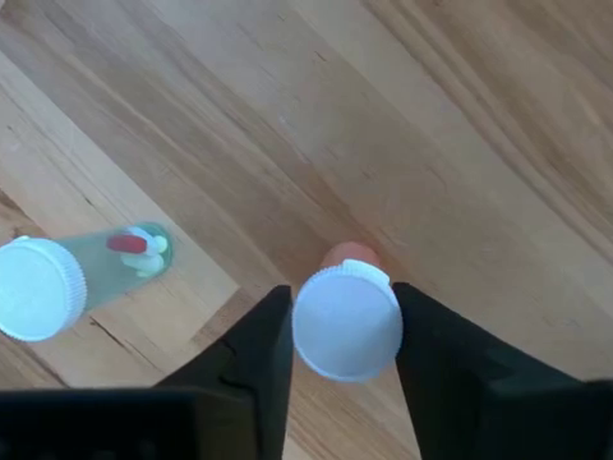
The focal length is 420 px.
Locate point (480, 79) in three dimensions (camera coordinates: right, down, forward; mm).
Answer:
(59, -51, 139)

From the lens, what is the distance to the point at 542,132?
0.14m

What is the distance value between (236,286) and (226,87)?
7.5cm

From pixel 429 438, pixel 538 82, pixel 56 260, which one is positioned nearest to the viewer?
pixel 429 438

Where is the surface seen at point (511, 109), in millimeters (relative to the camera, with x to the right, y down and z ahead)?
(69, -41, 139)

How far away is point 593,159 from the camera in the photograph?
13.8 cm

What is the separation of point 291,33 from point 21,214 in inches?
5.19

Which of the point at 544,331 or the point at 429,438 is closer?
the point at 429,438

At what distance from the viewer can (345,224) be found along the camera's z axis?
0.15 meters

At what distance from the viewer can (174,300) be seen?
6.54 inches

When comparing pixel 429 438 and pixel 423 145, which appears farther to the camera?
pixel 423 145

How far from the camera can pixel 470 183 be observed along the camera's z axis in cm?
14.4

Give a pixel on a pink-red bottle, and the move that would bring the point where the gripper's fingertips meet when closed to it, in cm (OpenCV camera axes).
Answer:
(348, 326), offset (-0.1, 0.3, -1.7)

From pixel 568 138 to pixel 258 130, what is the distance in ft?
0.35

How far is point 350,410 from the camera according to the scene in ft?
0.53

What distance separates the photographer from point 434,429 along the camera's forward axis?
2.99 inches

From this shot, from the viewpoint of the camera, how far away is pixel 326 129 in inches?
5.86

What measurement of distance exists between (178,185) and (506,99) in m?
0.12
